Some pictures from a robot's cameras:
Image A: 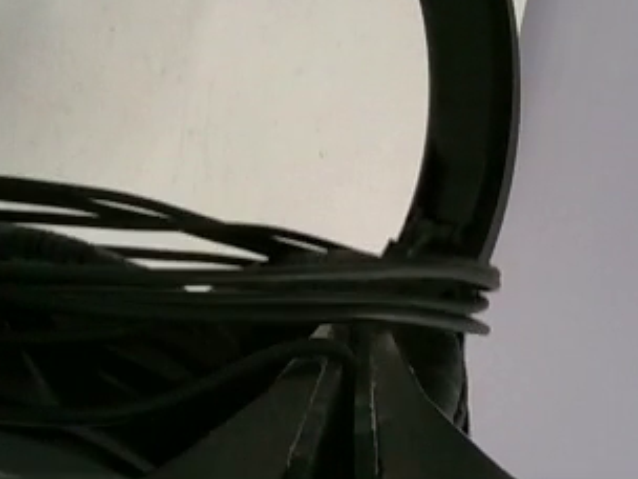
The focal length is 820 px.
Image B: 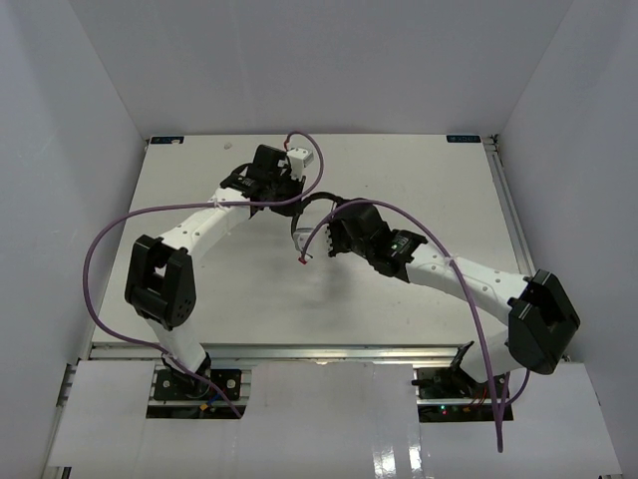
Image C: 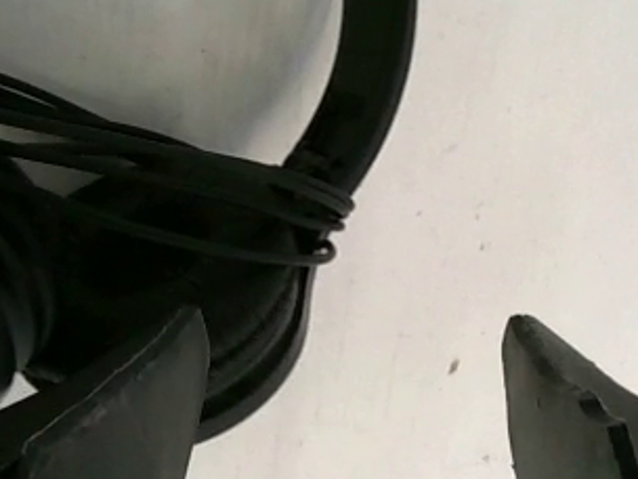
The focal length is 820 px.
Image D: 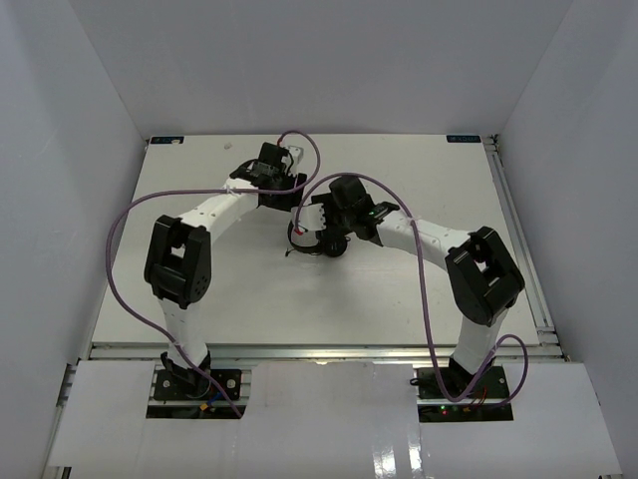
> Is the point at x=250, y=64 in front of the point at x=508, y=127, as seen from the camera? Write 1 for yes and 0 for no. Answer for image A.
0
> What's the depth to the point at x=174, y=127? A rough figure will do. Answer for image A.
0.35 metres from the camera.
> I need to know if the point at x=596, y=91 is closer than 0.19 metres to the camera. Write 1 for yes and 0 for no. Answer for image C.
0
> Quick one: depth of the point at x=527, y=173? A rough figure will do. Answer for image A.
Close to 0.60 metres.
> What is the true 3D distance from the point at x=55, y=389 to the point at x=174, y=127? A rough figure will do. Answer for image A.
Roughly 0.23 metres in a straight line.
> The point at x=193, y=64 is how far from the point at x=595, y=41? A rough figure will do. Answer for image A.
~0.33 metres
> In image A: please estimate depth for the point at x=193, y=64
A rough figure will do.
Looks like 0.35 metres.
